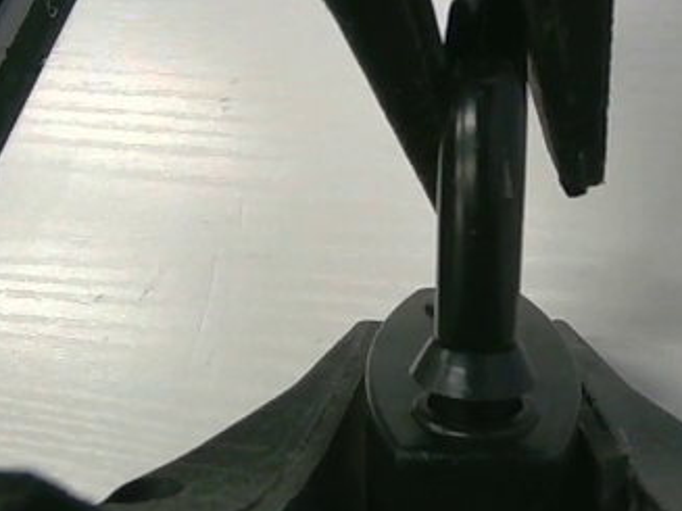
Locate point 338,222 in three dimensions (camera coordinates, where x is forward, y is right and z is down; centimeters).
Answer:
(18.1, 0.0, -0.7)

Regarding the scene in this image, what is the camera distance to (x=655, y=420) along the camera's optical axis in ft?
0.305

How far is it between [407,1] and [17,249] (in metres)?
0.165

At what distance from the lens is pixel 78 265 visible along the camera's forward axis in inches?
8.09

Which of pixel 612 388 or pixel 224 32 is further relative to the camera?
pixel 224 32

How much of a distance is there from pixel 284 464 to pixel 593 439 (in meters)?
0.035

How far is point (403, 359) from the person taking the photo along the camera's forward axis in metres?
0.108

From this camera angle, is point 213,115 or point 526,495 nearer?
point 526,495

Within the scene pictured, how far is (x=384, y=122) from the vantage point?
18.8 centimetres

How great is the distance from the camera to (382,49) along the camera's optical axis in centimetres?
8.1

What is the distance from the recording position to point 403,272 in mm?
169

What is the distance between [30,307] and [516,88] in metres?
0.153

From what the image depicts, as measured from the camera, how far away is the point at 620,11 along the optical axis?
0.176m

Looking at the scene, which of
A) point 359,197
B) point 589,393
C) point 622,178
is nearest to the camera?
point 589,393

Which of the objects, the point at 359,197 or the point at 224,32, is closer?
the point at 359,197

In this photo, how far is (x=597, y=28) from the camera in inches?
3.18

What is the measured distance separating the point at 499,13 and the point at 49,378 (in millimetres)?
144

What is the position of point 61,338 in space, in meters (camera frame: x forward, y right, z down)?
(0.197, -0.063, 0.019)

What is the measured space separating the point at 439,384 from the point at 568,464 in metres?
0.018

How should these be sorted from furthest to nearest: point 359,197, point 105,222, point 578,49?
point 105,222, point 359,197, point 578,49

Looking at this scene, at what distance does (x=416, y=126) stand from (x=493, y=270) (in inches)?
0.71

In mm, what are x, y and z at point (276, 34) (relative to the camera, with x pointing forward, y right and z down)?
(215, -16, -57)

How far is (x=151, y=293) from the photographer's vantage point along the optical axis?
0.193 m
